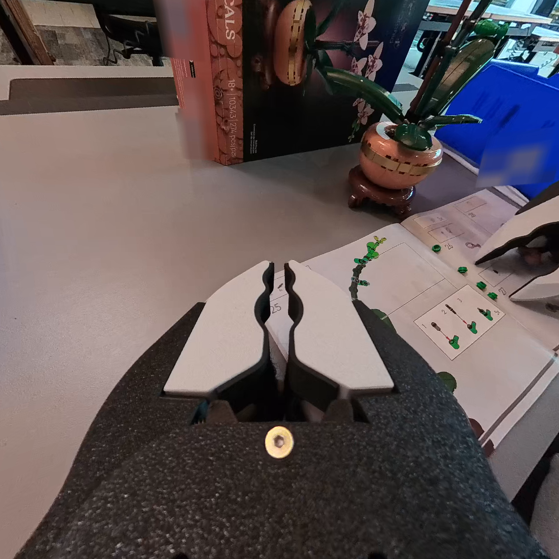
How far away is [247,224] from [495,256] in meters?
0.25

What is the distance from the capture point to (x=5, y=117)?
11.65 inches

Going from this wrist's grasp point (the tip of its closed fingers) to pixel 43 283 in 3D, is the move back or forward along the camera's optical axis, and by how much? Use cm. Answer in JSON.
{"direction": "forward", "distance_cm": 3.0}

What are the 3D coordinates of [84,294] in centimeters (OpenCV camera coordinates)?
(-14.3, 1.1, 17.3)

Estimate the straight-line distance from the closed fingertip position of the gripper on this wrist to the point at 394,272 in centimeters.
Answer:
13.4

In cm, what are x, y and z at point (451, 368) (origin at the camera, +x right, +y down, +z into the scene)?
(12.6, 6.5, 17.2)

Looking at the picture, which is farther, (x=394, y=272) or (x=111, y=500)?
(x=394, y=272)

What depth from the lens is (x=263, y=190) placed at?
27.5cm

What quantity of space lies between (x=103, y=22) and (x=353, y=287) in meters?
2.32

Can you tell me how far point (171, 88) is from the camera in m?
0.42

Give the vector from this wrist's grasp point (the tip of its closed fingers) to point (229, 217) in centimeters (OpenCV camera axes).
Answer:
(-5.1, -5.5, 9.7)

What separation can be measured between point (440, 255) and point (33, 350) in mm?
343

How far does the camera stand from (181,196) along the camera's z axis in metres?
0.25

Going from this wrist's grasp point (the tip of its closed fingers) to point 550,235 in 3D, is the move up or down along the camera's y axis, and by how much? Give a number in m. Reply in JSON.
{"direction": "up", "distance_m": 0.033}

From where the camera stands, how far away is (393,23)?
26.7cm

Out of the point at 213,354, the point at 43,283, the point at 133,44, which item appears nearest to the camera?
the point at 213,354

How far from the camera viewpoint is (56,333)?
154 millimetres

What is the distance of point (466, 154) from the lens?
387 mm

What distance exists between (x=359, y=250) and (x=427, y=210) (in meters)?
0.13

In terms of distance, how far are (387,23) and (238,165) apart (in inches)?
8.96

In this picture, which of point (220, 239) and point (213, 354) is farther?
point (220, 239)

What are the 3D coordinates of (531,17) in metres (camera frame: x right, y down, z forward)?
(2.457, -2.559, 2.289)

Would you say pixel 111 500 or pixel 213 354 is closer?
pixel 111 500

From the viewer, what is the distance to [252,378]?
0.07 m

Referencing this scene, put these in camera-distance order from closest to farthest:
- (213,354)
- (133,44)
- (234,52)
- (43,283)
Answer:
1. (213,354)
2. (43,283)
3. (234,52)
4. (133,44)

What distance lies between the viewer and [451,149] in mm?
409

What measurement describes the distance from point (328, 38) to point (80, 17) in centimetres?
460.4
